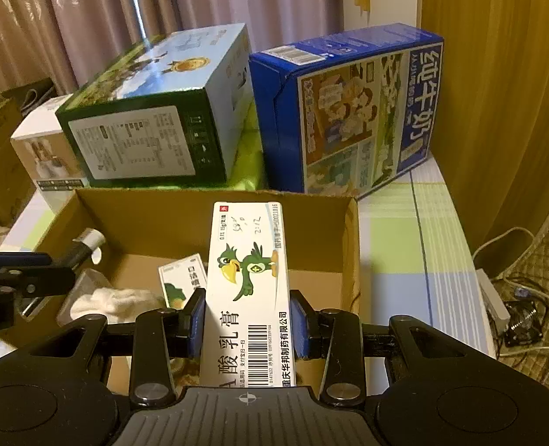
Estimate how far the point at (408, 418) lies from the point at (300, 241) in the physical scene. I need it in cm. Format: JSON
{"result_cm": 31.7}
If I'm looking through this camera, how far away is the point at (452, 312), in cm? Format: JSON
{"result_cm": 34.9}
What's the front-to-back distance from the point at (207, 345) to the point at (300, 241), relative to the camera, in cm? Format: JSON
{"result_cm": 24.6}
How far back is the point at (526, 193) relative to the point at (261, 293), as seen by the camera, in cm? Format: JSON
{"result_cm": 50.1}
